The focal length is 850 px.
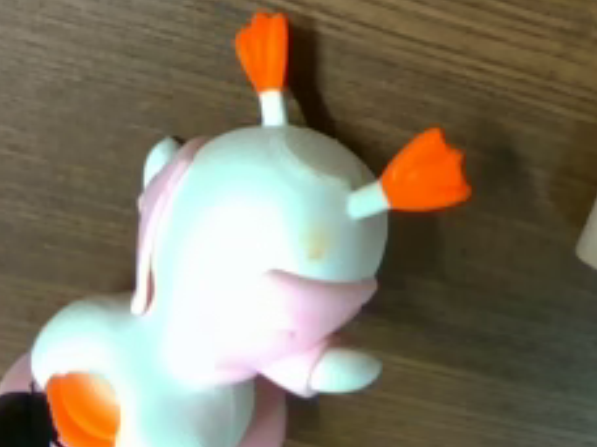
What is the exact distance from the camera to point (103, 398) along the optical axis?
0.199m

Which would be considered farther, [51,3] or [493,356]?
[493,356]

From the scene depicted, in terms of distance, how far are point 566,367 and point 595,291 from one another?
0.026 m

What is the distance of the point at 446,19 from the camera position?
7.86 inches

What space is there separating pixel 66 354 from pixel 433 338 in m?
0.095

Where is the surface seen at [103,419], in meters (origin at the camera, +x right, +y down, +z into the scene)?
(-0.040, 0.042, 0.199)

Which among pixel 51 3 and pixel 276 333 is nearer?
pixel 276 333

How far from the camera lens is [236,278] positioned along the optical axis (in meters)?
0.182

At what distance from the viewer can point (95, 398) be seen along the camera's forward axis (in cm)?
20.0

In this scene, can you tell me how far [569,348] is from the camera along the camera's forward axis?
238mm

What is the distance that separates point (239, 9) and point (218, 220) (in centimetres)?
5.5

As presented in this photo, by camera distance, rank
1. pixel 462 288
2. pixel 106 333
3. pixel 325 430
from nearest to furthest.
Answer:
pixel 106 333 → pixel 462 288 → pixel 325 430

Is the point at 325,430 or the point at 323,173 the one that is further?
the point at 325,430

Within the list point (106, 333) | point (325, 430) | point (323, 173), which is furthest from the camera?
point (325, 430)

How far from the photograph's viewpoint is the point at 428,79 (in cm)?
20.7

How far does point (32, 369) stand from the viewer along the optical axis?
213mm

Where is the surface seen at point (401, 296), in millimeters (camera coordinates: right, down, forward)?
(29, 20, 235)

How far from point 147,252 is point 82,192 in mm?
44

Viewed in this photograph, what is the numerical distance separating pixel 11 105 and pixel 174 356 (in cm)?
7.5

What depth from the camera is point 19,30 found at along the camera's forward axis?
21.2cm

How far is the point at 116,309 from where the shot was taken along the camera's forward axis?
20.7cm

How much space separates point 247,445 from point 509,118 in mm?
103

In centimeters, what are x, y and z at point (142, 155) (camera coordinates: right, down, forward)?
(-3.8, -1.8, 22.3)
